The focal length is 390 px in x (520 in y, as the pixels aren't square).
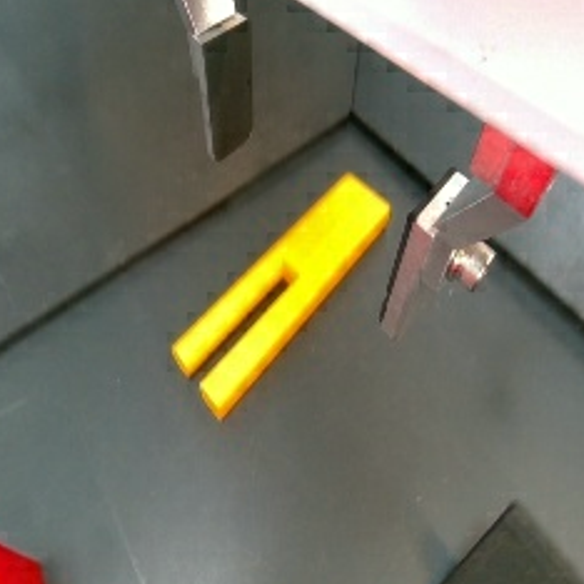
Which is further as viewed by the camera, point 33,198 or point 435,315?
point 435,315

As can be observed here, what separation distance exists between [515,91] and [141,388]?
19.7 cm

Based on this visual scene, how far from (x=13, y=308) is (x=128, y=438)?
0.09 metres

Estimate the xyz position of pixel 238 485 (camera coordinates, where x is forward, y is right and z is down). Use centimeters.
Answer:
(18.8, -2.6, 7.0)

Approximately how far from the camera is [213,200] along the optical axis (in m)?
0.26

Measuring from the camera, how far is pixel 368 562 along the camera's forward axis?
176mm

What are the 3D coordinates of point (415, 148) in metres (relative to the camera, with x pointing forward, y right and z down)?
(0.288, 0.090, -0.079)

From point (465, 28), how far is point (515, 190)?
0.04 m

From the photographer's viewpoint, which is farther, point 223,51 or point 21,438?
point 21,438

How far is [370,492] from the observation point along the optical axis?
0.625ft

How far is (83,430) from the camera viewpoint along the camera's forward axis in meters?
0.20

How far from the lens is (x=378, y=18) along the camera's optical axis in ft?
0.25

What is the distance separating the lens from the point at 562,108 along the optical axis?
0.06 metres

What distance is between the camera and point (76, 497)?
181mm

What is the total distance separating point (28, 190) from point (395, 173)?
0.24 m

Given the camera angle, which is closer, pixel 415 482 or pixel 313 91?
pixel 415 482

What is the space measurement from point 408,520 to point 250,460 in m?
0.08

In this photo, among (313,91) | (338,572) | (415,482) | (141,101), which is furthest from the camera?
(313,91)

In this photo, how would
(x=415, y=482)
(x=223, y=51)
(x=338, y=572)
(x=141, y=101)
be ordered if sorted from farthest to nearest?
(x=141, y=101)
(x=415, y=482)
(x=338, y=572)
(x=223, y=51)

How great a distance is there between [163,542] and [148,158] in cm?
16.4

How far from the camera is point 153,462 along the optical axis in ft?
0.63

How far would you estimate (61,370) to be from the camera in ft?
0.69

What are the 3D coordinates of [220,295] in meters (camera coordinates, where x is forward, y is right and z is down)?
(0.239, -0.044, 0.002)
